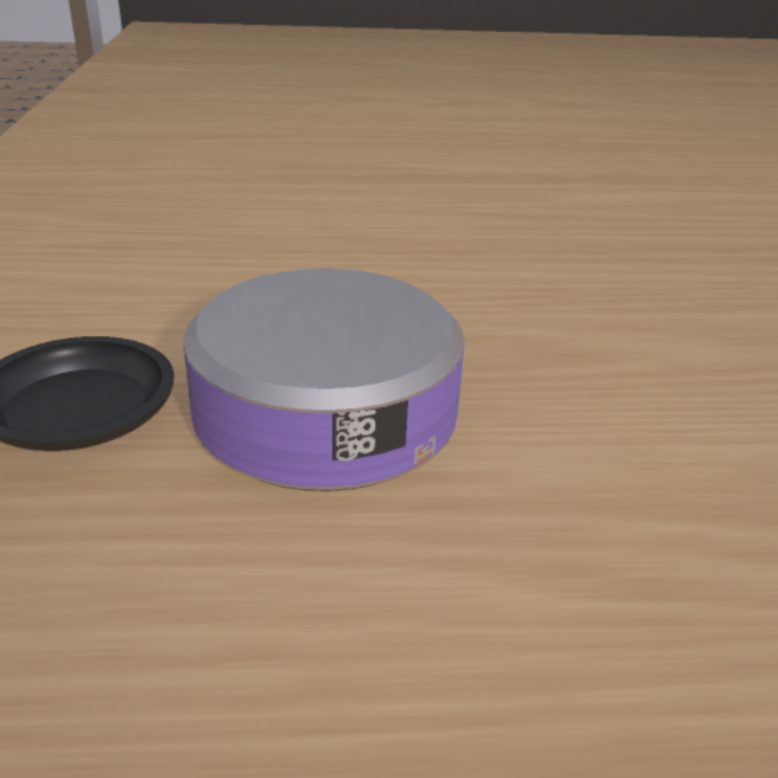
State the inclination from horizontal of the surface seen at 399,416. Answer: 90 degrees
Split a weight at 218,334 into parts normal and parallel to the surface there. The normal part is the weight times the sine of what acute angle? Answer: 90 degrees
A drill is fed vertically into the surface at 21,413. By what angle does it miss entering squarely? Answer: 0 degrees
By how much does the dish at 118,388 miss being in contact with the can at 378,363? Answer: 6 mm
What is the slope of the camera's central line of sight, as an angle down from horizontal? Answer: 32 degrees
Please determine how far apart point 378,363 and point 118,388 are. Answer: 97 mm
